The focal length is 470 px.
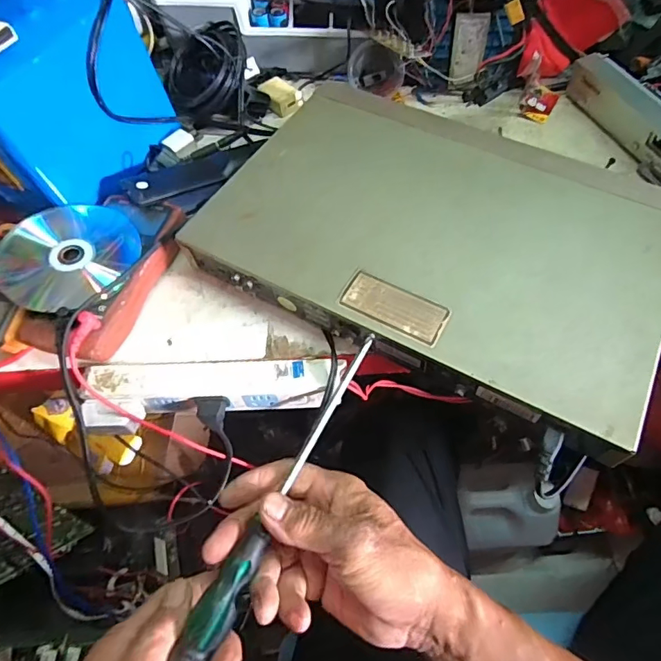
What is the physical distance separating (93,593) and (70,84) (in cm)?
64.5

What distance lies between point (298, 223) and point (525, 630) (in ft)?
1.178

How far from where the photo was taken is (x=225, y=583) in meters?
0.310

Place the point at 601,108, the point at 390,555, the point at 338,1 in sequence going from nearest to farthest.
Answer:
the point at 390,555 → the point at 601,108 → the point at 338,1

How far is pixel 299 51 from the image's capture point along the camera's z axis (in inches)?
23.39

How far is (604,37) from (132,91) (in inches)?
22.30

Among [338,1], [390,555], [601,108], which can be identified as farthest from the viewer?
[338,1]

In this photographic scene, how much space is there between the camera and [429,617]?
0.302 metres

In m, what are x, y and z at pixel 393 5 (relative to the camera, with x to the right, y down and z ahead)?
(0.072, -0.365, 0.493)

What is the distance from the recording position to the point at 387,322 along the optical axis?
1.237 feet

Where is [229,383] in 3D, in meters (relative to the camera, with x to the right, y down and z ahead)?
(-0.086, 0.045, 0.437)

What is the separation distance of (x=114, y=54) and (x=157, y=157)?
104 millimetres

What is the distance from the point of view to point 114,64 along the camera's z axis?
1.513 ft

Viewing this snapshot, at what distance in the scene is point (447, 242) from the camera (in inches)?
16.24

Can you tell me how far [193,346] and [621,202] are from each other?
0.420 m

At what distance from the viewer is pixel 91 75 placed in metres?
0.448

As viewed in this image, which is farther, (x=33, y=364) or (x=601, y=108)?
(x=601, y=108)

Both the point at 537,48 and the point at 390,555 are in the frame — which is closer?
the point at 390,555

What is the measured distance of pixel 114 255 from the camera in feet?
1.535

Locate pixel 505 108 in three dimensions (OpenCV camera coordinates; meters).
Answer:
(0.229, -0.289, 0.564)

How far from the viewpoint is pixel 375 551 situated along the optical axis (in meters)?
0.294

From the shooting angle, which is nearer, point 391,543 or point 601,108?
point 391,543

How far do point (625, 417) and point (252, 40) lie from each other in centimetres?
59.3
